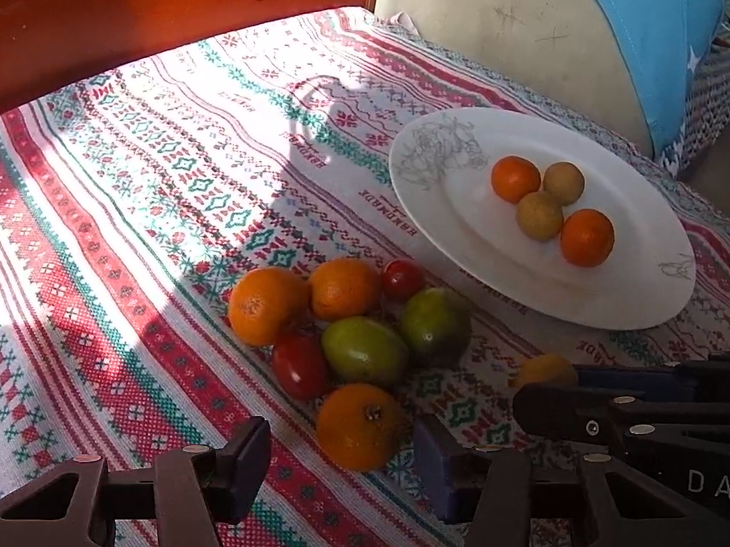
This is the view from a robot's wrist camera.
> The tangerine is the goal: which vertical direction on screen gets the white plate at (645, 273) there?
down
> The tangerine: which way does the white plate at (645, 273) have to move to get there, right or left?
left
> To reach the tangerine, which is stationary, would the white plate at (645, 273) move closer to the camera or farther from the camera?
closer
